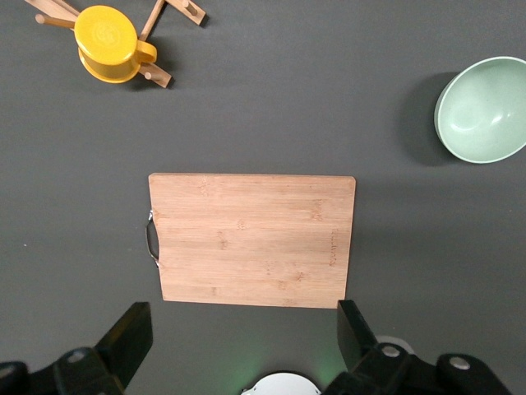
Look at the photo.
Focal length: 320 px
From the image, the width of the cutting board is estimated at 0.323 meters.
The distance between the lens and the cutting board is 0.535 meters.
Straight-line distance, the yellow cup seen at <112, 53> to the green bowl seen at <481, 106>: 0.496 meters.
